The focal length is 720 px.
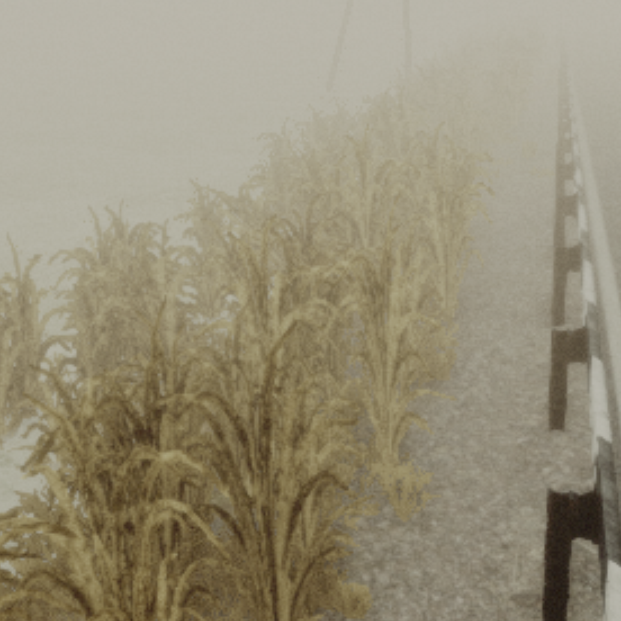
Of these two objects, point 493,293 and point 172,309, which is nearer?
point 172,309

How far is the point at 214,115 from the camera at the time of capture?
93.9 ft

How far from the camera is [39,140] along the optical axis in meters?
25.2

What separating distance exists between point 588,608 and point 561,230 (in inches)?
231

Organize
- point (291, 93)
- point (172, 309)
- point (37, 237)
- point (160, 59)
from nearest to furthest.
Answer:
point (172, 309) < point (37, 237) < point (291, 93) < point (160, 59)

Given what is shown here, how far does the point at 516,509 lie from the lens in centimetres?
522

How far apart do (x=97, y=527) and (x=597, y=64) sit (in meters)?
34.4

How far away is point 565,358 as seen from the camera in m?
5.70

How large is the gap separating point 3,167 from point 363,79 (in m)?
23.0

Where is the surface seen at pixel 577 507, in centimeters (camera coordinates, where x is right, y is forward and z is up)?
(139, 390, -98)

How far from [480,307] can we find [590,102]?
1593 centimetres

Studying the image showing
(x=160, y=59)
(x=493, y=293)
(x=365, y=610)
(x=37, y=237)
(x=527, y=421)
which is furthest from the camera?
(x=160, y=59)

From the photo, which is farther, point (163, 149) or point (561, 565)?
point (163, 149)

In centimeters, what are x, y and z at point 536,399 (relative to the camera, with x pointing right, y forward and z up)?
(199, 646, -73)

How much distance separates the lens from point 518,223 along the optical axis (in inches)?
437

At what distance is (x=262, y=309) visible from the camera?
5029 mm

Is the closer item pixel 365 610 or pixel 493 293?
pixel 365 610
